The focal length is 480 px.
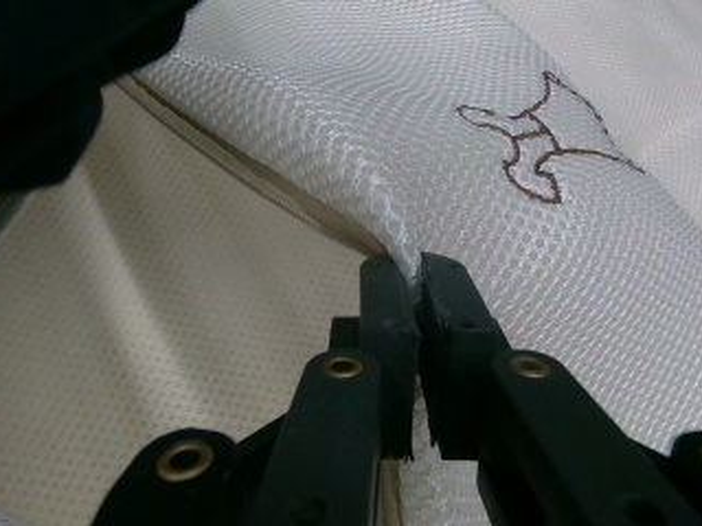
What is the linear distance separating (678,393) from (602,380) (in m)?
0.04

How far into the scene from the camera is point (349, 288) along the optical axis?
0.19m

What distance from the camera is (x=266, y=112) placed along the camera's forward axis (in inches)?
5.97

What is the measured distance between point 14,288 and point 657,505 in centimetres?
21.2

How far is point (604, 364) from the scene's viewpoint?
18.1 centimetres

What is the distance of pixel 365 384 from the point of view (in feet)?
0.23

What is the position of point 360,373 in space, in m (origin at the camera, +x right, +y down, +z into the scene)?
(0.002, 0.017, 0.073)

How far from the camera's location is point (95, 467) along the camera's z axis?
0.539ft

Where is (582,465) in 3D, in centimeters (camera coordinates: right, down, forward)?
(2.7, 2.3, 5.3)

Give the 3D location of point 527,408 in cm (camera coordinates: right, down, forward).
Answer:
(2.4, 2.0, 6.3)

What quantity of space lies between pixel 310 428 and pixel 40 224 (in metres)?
0.18

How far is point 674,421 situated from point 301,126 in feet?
0.59

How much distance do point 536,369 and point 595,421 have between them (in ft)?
0.05

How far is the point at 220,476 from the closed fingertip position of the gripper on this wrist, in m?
0.06

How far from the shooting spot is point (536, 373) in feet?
0.24

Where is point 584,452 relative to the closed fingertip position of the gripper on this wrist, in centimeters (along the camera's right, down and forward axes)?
(1.5, 1.6, -5.7)

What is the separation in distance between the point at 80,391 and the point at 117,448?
25 millimetres

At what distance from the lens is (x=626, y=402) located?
0.18 metres

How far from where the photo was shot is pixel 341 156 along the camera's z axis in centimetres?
13.1

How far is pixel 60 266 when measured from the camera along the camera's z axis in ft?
0.62
